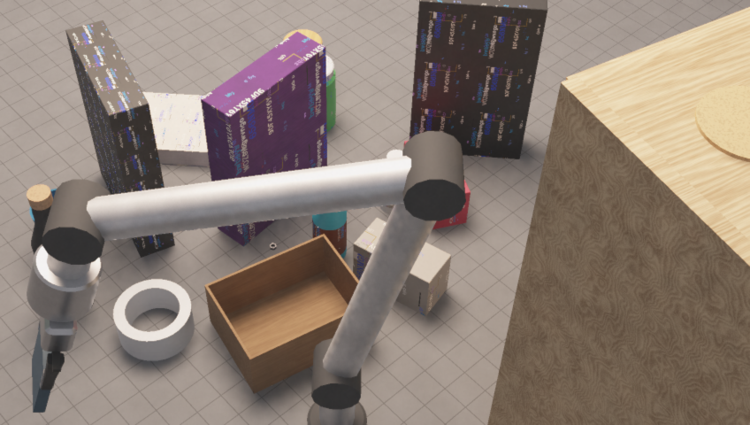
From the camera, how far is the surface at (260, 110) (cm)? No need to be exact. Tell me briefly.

The camera depth at the surface at (260, 110) is 140cm.

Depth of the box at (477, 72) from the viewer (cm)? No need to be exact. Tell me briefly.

From the lens, the box at (477, 72) is about 156cm away.

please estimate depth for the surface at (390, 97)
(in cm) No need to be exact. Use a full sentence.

The distance from the camera to the surface at (390, 97) is 179cm.

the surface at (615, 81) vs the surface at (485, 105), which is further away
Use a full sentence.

Between the surface at (485, 105) and the surface at (615, 81), the one that lies farther from the camera is the surface at (485, 105).

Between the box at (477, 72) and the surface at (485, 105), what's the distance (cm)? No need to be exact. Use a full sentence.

The box at (477, 72) and the surface at (485, 105) sit about 7cm from each other.

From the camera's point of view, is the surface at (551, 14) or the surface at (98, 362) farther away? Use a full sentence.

Looking at the surface at (98, 362) and the surface at (551, 14), the one further back is the surface at (551, 14).

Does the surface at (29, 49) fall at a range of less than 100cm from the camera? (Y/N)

N.

